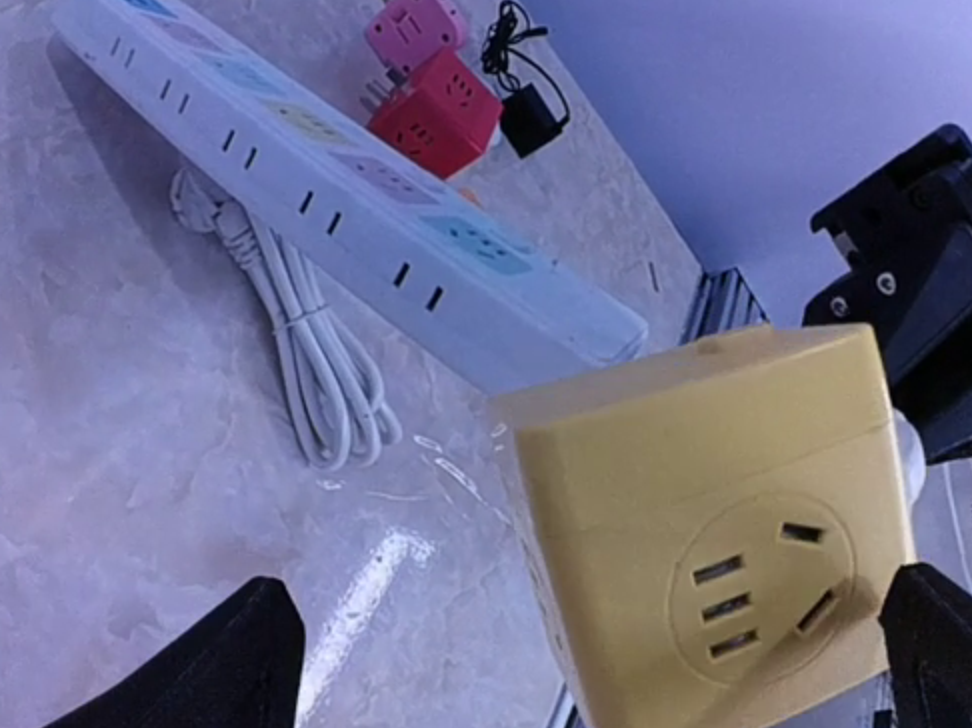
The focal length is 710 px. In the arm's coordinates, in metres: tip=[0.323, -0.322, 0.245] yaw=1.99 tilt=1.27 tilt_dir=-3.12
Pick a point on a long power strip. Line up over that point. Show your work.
Long power strip: pixel (483, 301)
Spot straight below the gripper: (588, 617)
Offset right in the image ≈ 0.031 m (as if seen from straight overhead; perspective puts the point's pixel left of the landing spot)
Offset up in the image ≈ 0.096 m
Image right, in the arm's axes = (cos(yaw), sin(yaw)) = (cos(1.99), sin(1.99)) = (-0.407, 0.913)
Image up, in the arm's axes = (-sin(yaw), cos(yaw)) = (-0.913, -0.407)
Move = offset right × image right + offset up × image up = 0.031 × (-0.407, 0.913) + 0.096 × (-0.913, -0.407) = (-0.100, -0.011) m
New position = tip + move = (0.323, -0.322) + (-0.100, -0.011) = (0.223, -0.333) m
Distance to move = √((-0.100)² + (-0.011)²) = 0.101 m
Lined up already (within 0.02 m)? 0.101 ≥ 0.02, so no
